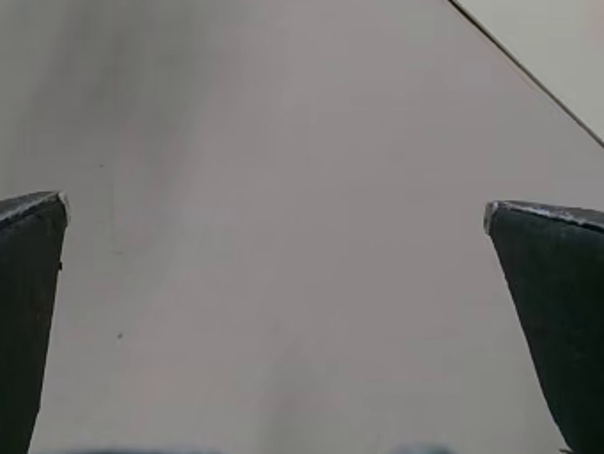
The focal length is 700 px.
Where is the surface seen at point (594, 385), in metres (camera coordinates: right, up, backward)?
(0.032, -0.017, -0.083)

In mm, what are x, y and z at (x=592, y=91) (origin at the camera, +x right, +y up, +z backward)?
(120, 57, -300)

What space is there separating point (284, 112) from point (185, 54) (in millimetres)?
56

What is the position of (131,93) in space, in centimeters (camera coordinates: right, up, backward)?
(-7.1, 5.6, -28.7)

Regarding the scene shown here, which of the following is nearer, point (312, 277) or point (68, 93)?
point (312, 277)

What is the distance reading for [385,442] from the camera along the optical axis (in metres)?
0.21

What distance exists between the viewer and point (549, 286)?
0.09 m

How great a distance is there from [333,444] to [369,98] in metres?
0.15

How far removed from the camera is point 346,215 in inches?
10.02

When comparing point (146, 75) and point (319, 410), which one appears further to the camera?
point (146, 75)

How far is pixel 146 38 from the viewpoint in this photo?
308mm

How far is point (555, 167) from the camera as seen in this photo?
0.902 feet

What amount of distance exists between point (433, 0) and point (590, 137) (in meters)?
0.10

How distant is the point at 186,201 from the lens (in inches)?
10.02

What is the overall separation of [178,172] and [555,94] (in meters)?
0.16

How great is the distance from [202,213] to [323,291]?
52mm

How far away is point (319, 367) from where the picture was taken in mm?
219

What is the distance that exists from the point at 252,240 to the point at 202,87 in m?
0.08

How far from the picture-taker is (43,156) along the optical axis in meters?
0.26

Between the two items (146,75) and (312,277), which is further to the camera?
(146,75)

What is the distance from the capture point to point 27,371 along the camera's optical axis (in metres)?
0.08
